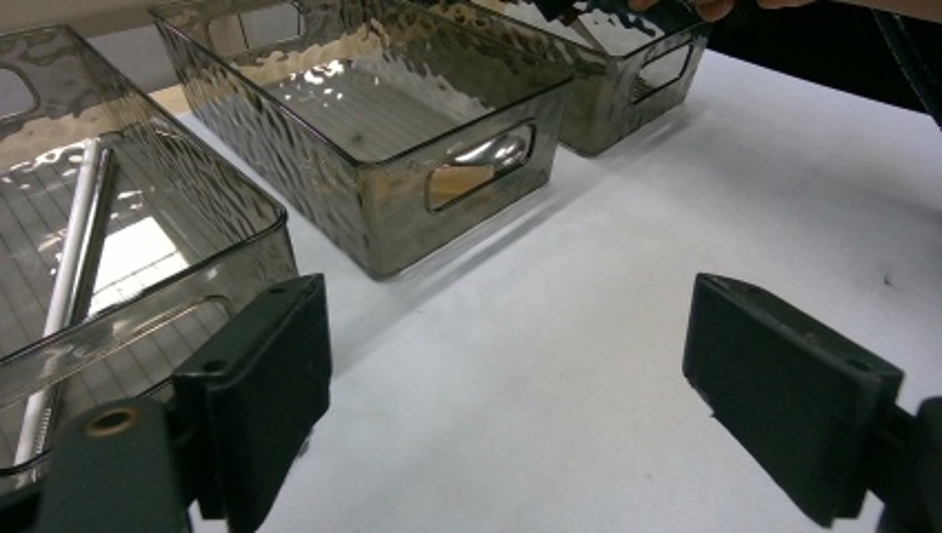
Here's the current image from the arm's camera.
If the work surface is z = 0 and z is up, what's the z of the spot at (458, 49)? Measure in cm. 6.0 centimeters
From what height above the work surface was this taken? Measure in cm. 19.8 centimeters
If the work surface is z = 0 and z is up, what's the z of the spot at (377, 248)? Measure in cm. 2.6 centimeters
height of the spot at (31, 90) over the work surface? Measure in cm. 4.5 centimeters
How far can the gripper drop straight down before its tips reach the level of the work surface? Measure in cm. 11.2 centimeters
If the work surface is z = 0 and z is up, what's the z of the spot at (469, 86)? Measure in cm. 3.8 centimeters
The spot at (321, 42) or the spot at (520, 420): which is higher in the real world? the spot at (321, 42)
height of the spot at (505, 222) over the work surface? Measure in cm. 0.0 centimeters
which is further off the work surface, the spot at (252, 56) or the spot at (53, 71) the spot at (53, 71)
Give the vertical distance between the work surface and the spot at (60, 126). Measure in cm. 1.8 centimeters
